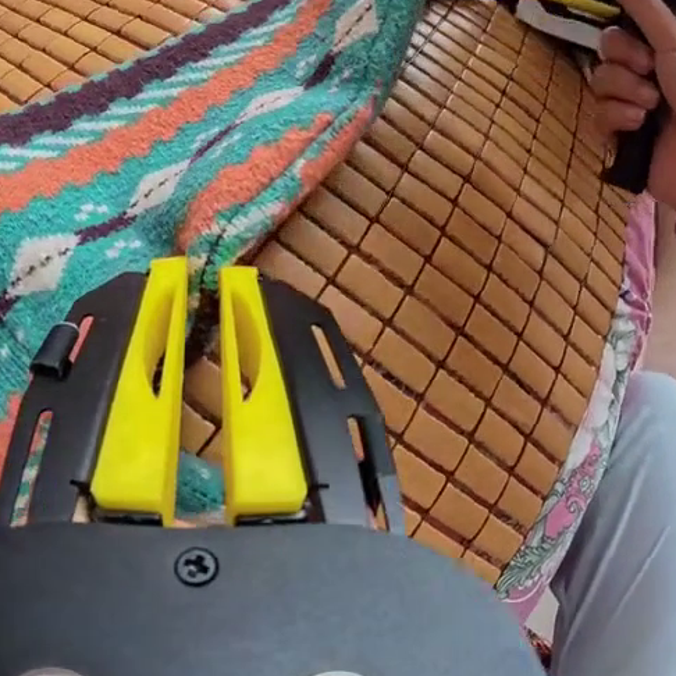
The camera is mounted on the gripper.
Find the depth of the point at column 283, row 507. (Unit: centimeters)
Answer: 6.9 centimeters
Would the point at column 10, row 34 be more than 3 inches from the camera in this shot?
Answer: yes
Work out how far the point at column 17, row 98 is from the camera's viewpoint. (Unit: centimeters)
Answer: 19.4 centimeters
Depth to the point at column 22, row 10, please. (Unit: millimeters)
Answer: 198 millimeters
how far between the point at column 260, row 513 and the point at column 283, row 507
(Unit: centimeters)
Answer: 0.4 centimeters
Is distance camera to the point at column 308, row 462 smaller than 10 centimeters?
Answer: yes
